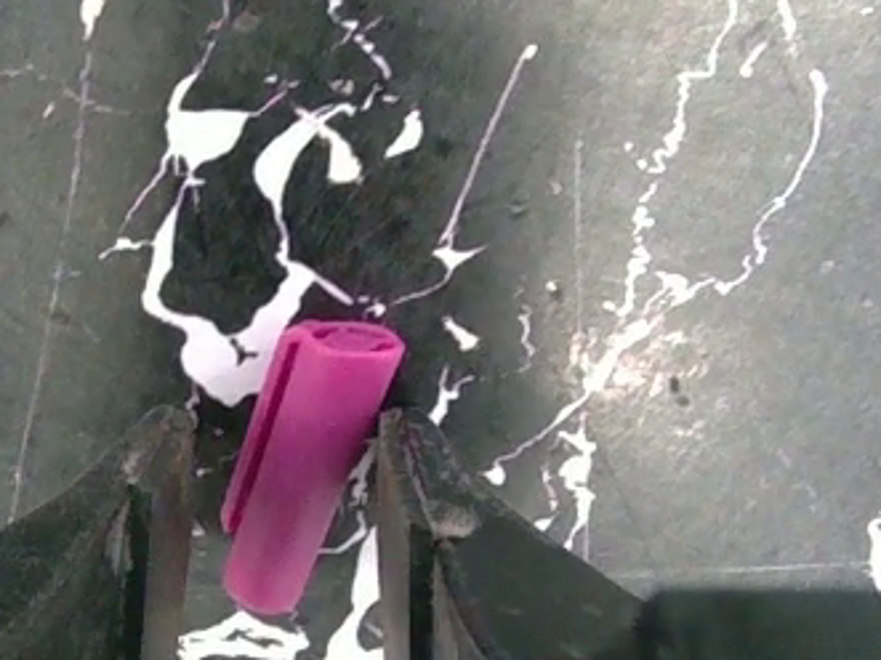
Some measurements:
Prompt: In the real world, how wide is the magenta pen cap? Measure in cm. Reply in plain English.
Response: The width of the magenta pen cap is 1.4 centimeters.

